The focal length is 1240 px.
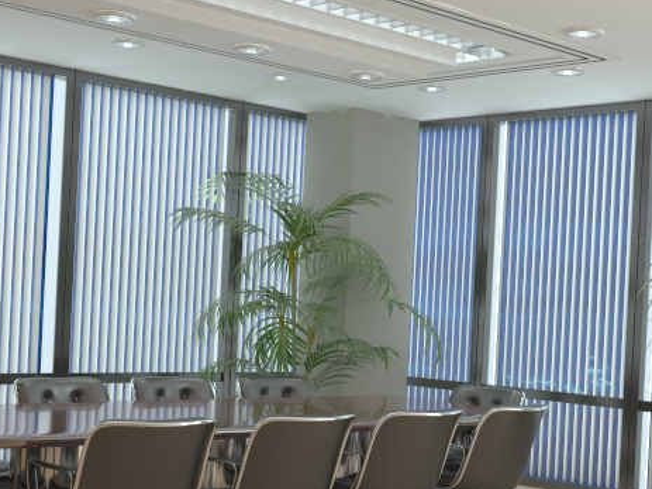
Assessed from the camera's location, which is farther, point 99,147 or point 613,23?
point 99,147

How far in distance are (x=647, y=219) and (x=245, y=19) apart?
3857mm

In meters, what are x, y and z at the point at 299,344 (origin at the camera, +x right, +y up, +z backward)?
(-0.22, -0.82, -10.13)

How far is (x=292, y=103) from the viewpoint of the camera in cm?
1042

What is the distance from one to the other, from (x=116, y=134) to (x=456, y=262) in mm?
3120

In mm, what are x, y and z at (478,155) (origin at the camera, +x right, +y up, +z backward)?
(1313, 760, -10745)

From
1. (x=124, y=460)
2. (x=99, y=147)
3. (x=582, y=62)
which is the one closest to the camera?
(x=124, y=460)

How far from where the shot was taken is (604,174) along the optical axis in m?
9.74

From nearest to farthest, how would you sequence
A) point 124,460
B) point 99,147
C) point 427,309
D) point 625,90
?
point 124,460
point 625,90
point 99,147
point 427,309

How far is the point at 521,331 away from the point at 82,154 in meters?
3.81

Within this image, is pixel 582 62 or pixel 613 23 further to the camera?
pixel 582 62

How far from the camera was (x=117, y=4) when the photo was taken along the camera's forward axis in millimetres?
6380

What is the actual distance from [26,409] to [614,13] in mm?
3831

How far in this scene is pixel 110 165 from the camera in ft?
31.7

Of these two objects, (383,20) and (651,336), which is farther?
(651,336)

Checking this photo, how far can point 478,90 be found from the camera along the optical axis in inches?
369

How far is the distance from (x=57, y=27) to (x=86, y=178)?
6.12 ft

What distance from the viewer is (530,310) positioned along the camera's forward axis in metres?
10.2

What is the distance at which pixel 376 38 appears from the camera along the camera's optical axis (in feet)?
24.5

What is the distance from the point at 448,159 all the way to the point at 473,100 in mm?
1151

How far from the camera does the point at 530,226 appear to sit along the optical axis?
10283mm

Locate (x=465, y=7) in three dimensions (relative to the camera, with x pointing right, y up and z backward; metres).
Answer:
(0.76, 1.28, -6.82)

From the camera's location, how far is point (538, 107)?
32.8 ft
